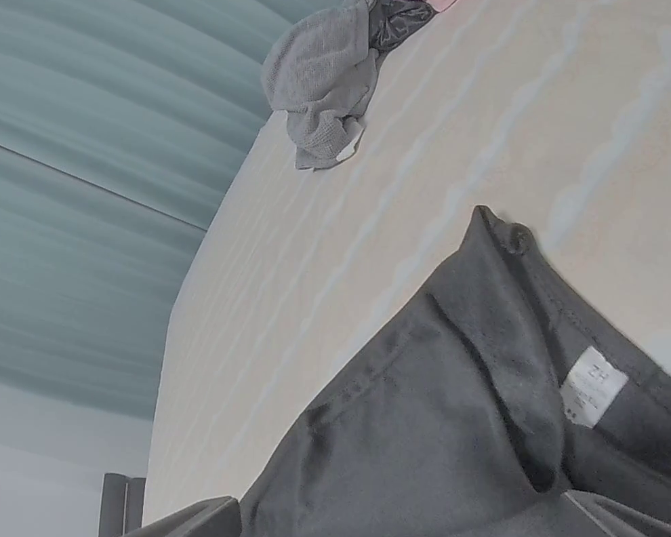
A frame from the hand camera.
The estimated depth of the surface at (x=408, y=469) from the camera is 0.14 meters.
Along the optical axis, the surface at (x=373, y=63) is offset behind the surface at (x=459, y=116) by 0.20 meters.
The range from the camera to the surface at (x=150, y=241) is 1.68 meters.
The actual distance between the surface at (x=628, y=468) and the surface at (x=150, y=241) is close to 1.90 meters.
Between the surface at (x=628, y=468) and the surface at (x=138, y=399), the nearer to the camera turns out to be the surface at (x=628, y=468).
In camera coordinates, the surface at (x=644, y=267) has a depth of 0.10 meters.
The surface at (x=373, y=63) and the surface at (x=644, y=267) are 0.44 meters apart.
